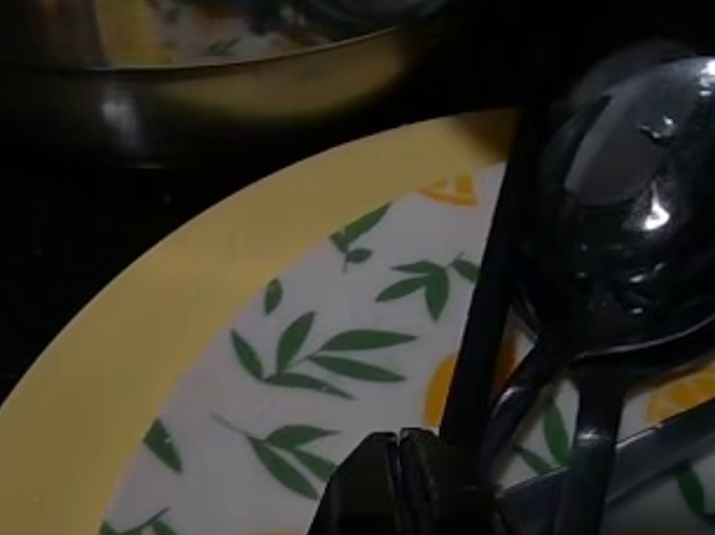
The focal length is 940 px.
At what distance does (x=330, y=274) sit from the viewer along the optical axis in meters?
0.158

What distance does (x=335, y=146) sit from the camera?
190 mm

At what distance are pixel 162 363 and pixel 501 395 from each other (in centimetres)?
5.2

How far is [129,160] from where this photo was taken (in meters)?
0.180

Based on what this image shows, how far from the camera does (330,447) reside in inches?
5.32

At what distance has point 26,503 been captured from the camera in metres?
0.122

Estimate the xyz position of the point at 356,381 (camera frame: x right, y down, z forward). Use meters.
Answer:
(0.000, 0.018, 0.143)

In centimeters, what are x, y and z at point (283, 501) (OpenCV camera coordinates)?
(-1.0, 3.3, 12.8)

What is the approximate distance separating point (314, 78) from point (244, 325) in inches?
1.98

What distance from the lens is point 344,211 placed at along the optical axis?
0.547 feet

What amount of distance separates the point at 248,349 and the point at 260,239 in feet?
0.077

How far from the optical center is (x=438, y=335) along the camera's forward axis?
0.149m

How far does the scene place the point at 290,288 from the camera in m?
0.155

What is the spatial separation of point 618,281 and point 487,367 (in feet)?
0.076

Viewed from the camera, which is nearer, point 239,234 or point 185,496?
point 185,496

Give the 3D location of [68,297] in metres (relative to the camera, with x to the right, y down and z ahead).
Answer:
(-0.055, 0.006, 0.174)

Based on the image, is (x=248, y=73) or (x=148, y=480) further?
(x=248, y=73)

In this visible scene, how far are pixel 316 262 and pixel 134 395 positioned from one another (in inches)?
1.56

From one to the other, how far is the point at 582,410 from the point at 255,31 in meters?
0.082

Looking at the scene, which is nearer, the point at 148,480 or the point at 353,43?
the point at 148,480

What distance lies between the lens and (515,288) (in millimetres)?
147
